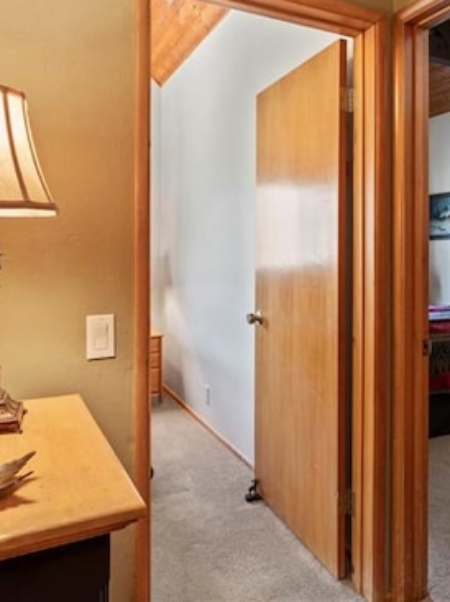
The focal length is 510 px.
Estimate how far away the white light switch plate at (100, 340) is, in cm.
138.8
